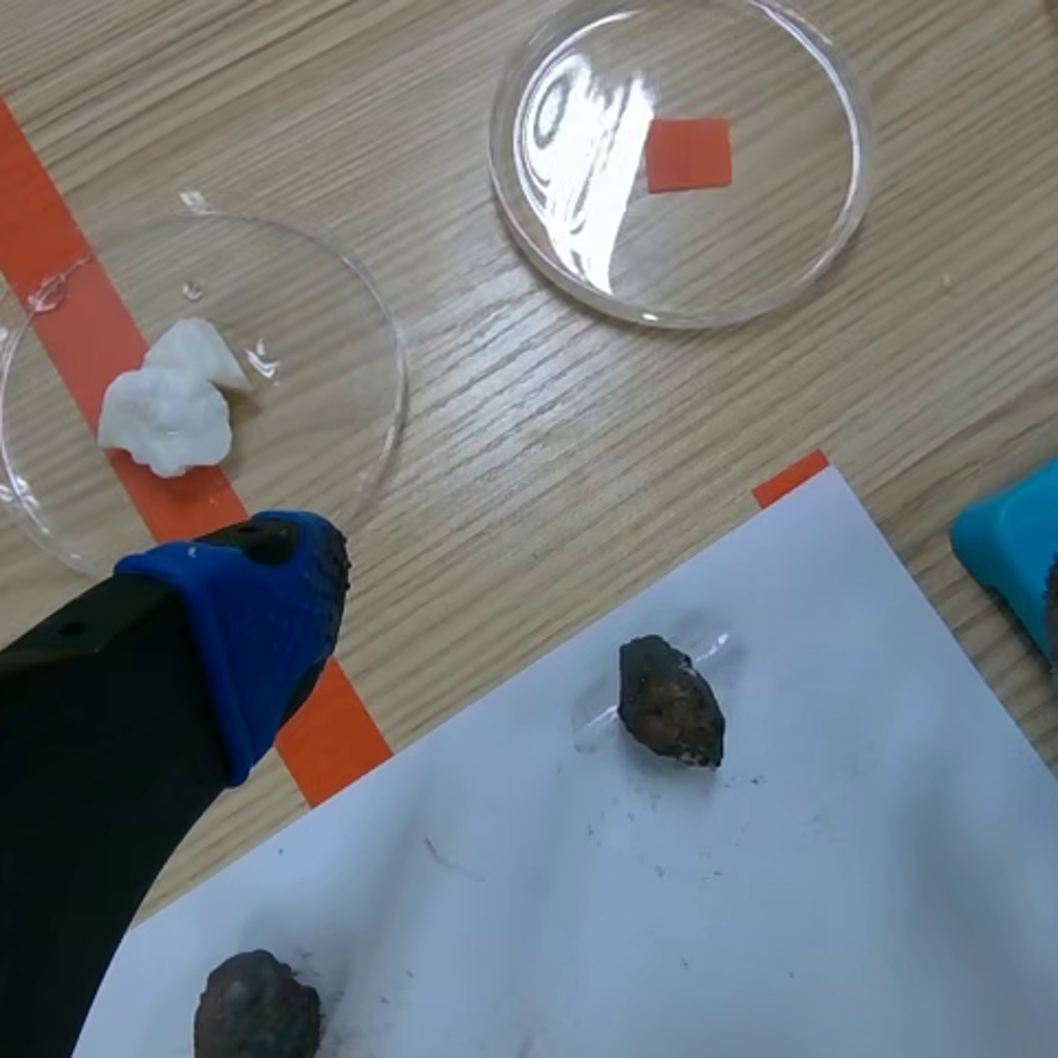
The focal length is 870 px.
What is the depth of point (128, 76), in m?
0.212
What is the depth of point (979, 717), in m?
0.188
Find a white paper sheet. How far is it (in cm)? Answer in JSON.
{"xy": [876, 884], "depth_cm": 18.0}
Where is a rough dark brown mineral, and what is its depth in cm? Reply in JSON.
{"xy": [666, 702], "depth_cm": 17.4}
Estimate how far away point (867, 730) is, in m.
0.187
